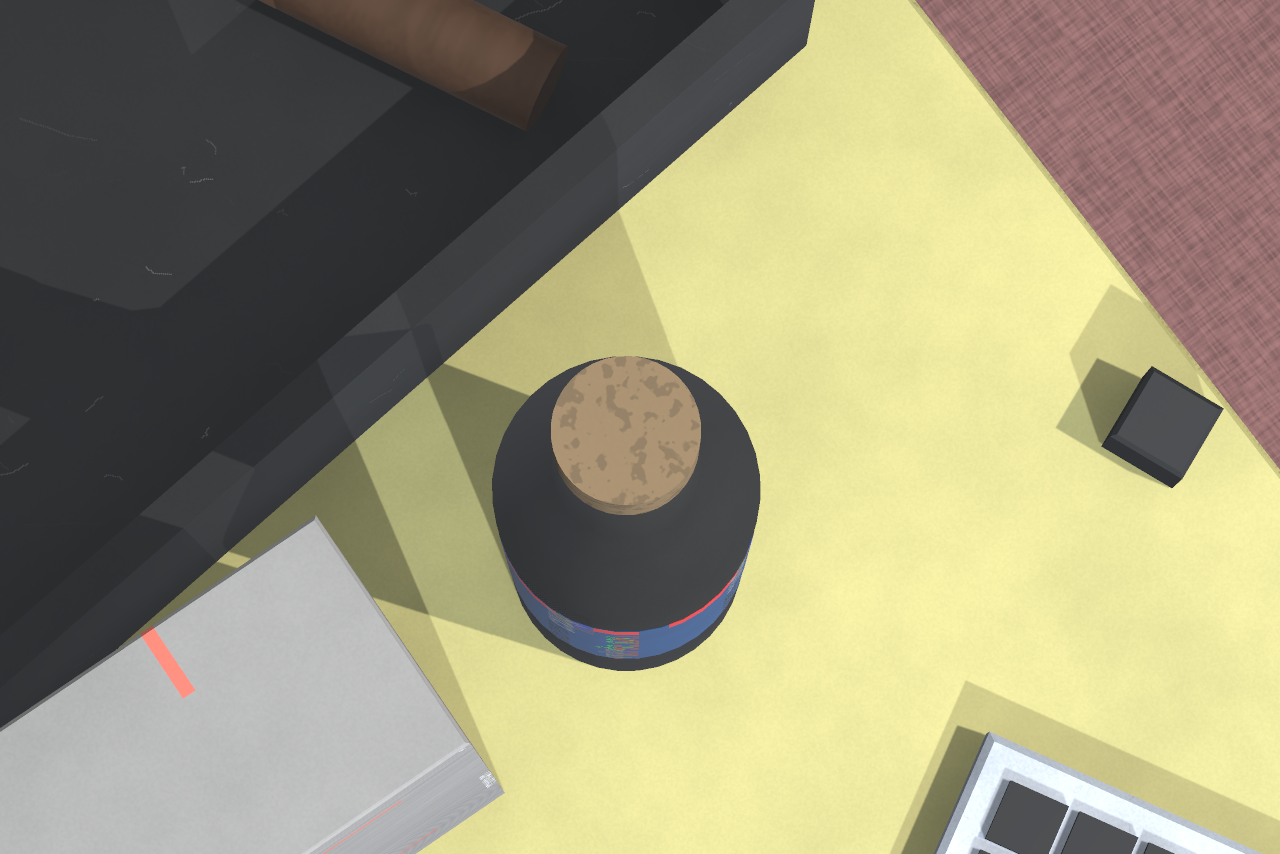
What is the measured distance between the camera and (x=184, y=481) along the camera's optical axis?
918mm

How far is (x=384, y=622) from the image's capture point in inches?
30.43

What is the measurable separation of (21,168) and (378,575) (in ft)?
0.467

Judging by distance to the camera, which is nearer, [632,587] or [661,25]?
[632,587]

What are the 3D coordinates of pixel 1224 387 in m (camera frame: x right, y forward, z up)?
(0.293, 1.919, 0.020)

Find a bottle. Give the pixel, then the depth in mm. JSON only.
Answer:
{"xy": [626, 510], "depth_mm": 769}

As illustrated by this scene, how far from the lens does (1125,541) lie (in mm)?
992

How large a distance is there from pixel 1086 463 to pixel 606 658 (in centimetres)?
14.0

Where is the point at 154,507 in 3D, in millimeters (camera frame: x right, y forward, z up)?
(-116, 917, -19)

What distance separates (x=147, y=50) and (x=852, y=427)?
0.210m

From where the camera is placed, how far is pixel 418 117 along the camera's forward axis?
100.4 cm

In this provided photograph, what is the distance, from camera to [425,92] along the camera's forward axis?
3.298ft

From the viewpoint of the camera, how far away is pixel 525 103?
3.220ft

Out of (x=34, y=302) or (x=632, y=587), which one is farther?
(x=34, y=302)

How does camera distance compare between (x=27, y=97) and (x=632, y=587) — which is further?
(x=27, y=97)

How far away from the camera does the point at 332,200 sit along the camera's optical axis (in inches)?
39.41

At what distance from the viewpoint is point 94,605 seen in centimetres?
91.4

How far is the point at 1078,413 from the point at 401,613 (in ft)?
0.601
